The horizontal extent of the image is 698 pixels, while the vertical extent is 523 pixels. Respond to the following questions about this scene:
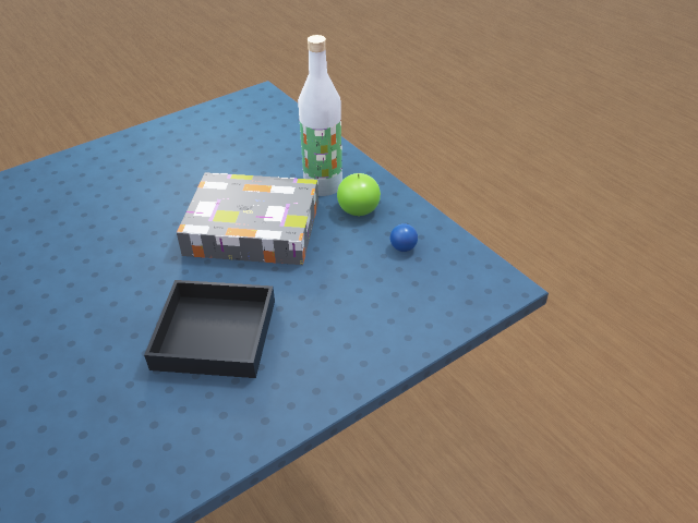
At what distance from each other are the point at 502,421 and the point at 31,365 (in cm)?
141.1

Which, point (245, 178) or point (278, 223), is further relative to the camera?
point (245, 178)

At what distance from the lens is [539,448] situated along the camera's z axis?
196.7 cm

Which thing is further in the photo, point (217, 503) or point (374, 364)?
point (374, 364)

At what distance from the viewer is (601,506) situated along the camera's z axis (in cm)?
183.6

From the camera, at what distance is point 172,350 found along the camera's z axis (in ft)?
3.415

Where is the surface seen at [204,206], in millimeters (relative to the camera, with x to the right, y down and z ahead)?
(-257, -98, 1216)

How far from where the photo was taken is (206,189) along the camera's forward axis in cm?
125.3

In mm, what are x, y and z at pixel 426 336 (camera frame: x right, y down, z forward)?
(121, 116, 1060)

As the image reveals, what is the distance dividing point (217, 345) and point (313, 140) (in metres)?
0.422

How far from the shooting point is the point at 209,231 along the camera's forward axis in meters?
1.165

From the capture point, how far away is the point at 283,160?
4.636ft

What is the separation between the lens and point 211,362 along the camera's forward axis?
988 mm

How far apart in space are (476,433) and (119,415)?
1289mm

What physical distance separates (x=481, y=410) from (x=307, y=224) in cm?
112.0

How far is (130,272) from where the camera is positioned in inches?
46.13

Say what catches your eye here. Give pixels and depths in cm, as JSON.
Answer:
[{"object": "box", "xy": [250, 218], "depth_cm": 119.0}, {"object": "tray", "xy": [212, 329], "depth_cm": 107.1}, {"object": "ball", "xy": [404, 238], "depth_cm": 116.9}, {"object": "bottle", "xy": [321, 122], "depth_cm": 121.3}]
